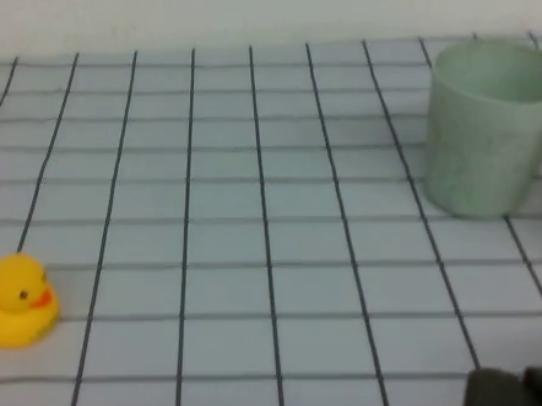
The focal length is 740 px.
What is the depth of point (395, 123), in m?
0.50
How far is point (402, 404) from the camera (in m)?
0.32
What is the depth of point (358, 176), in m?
0.45
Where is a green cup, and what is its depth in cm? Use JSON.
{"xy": [496, 128], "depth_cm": 37.4}
